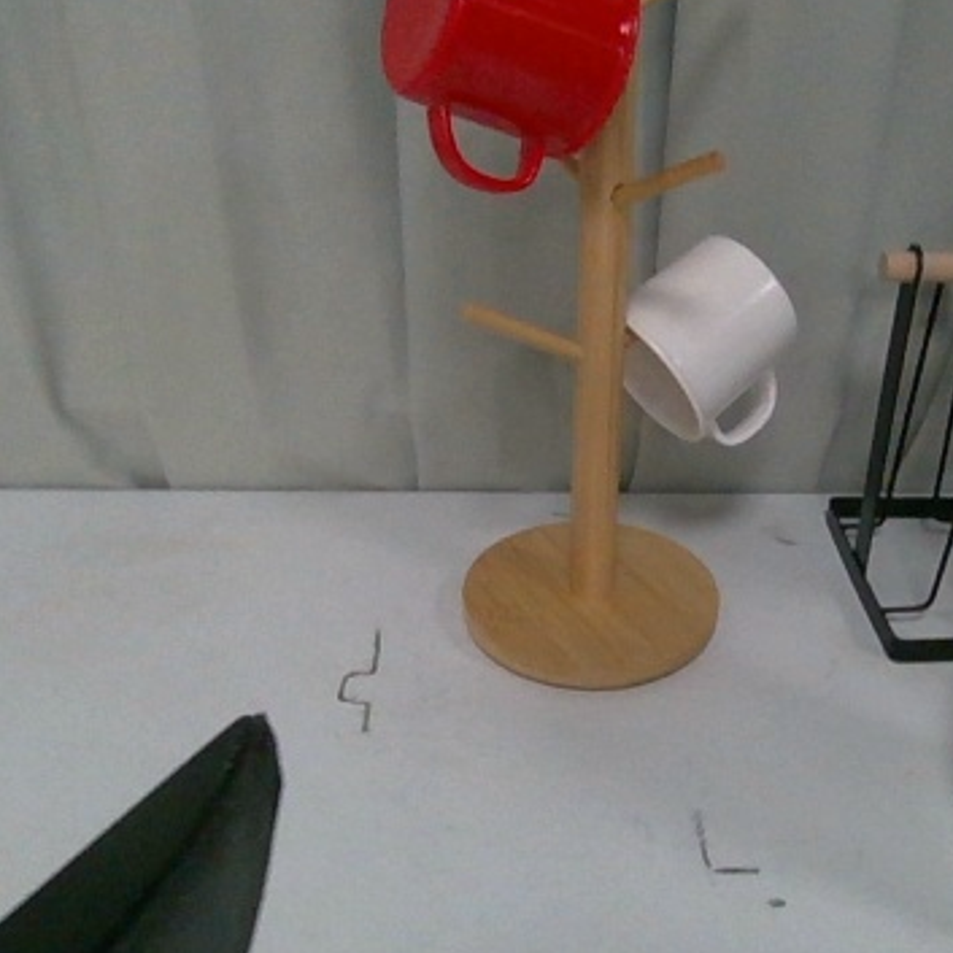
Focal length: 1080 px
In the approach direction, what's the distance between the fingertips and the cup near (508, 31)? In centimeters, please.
30.9 centimeters from the fingertips.
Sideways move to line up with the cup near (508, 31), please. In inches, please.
It's 1.0 inches left.
